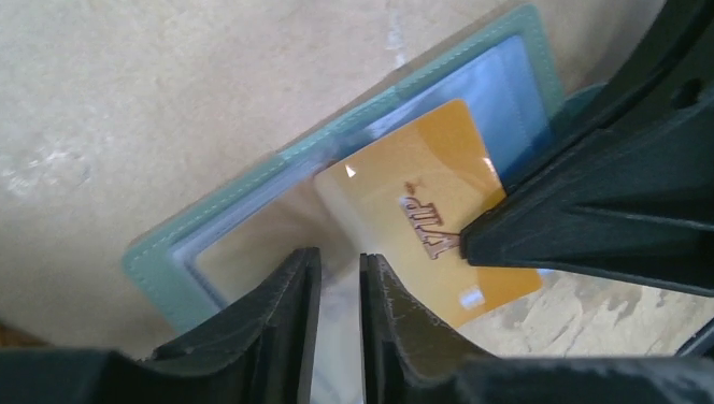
The spot at (245, 259) sits 6.1 inches from the camera.
The spot at (182, 221) has a depth from the camera of 5.7 inches.
Checking the spot at (279, 321) against the spot at (559, 25), the one with less depth is the spot at (279, 321).
Weighing the spot at (539, 283) against the spot at (42, 245) for camera distance, the nearer is the spot at (42, 245).
The distance separating the spot at (539, 283) and the spot at (434, 116) is roughly 3.1 inches.
The spot at (434, 116) sits 5.9 inches from the camera.
A string stretched from the spot at (559, 25) to the spot at (42, 245) would measure 7.3 inches.
